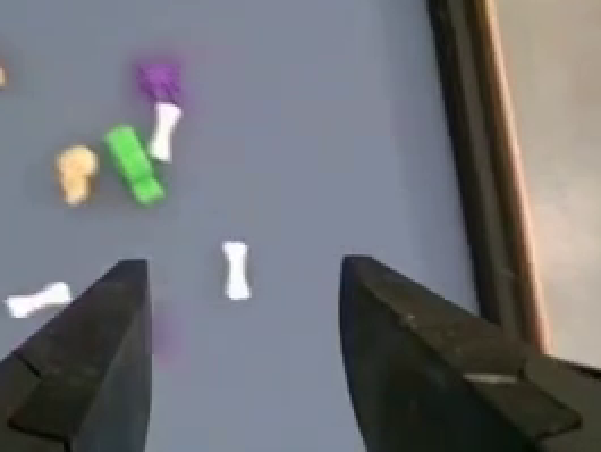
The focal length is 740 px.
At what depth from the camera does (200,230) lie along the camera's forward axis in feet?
1.08

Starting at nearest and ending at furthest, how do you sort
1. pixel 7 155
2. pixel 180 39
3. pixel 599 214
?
1. pixel 7 155
2. pixel 180 39
3. pixel 599 214

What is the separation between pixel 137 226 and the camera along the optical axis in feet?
1.04

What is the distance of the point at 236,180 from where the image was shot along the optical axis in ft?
1.10

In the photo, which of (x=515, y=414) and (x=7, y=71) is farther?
(x=7, y=71)

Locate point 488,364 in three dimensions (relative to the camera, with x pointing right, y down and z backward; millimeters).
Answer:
(18, 13, -78)

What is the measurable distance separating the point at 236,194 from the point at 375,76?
8.9 centimetres

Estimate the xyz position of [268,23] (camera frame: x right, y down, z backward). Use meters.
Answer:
(-0.015, -0.093, -0.343)

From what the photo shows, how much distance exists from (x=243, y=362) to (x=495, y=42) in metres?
0.19

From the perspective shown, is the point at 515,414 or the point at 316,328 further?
the point at 316,328

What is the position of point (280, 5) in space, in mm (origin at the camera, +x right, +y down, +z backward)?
(-10, -102, -345)

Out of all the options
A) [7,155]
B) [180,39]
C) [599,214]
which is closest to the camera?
[7,155]

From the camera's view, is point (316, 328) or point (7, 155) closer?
point (7, 155)

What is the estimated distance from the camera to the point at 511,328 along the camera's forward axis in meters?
0.37

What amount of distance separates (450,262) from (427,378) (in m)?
0.30

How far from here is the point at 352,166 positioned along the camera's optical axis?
0.36m

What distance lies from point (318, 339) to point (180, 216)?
0.276 ft

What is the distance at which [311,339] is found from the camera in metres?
0.35

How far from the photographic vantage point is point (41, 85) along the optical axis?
0.30 metres

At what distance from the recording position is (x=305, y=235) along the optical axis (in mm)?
346

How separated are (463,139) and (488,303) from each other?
7.8 centimetres

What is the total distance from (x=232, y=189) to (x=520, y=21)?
1.19 m

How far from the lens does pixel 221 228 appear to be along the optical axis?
332mm
